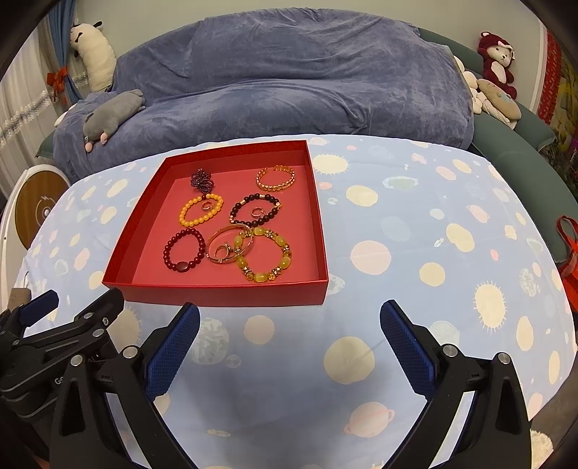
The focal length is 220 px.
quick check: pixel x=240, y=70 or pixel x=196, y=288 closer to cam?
pixel x=196, y=288

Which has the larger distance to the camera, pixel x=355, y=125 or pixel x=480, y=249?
pixel x=355, y=125

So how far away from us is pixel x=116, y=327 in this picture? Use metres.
0.194 metres

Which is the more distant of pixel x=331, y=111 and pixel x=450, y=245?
pixel x=331, y=111

